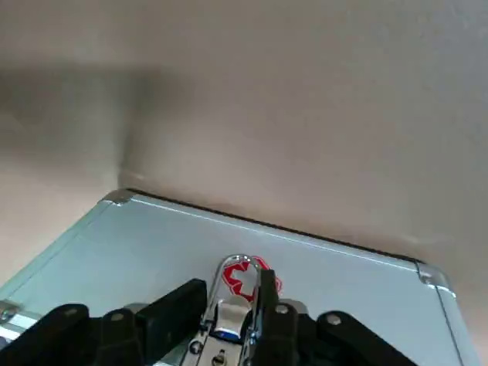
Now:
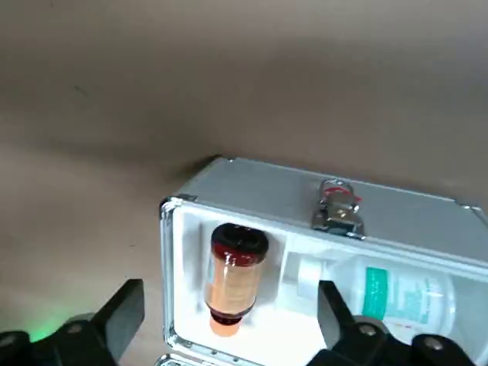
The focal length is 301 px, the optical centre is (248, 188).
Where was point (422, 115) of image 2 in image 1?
[378, 155]
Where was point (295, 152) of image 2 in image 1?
[208, 190]
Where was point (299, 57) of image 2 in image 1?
[196, 62]
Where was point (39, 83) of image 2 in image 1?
out of view
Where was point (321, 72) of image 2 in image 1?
[230, 87]
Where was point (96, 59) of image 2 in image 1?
out of view
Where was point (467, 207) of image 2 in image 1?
[432, 286]
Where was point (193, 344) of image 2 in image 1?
out of view
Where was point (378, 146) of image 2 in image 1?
[317, 191]
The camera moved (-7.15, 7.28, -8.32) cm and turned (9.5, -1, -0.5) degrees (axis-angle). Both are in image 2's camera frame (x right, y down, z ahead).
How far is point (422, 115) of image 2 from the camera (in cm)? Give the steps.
In image 1: (378, 155)
Lens distortion: small
Without the rotation = (378, 155) rotated by (-9.5, 1, 0.5) degrees = (384, 206)
Shift in y = 206 - 115 = 91 px
Pixels from centre = 206 - 188 = 18 px
Depth = (focal length * move down - pixels from centre * move ahead) / shift = (301 * 7.28 - 18 * (-8.32)) / 91 = (2191.28 - (-149.76)) / 91 = 2341.04 / 91 = 25.7 cm
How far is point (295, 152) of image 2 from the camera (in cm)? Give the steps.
In image 1: (208, 190)
Lens distortion: small
Without the rotation = (208, 190) rotated by (-9.5, 1, 0.5) degrees = (213, 240)
Shift in y = 240 - 152 = 88 px
Pixels from centre = 240 - 188 = 52 px
Depth = (focal length * move down - pixels from centre * move ahead) / shift = (301 * 7.28 - 52 * (-8.32)) / 88 = (2191.28 - (-432.64)) / 88 = 2623.92 / 88 = 29.8 cm
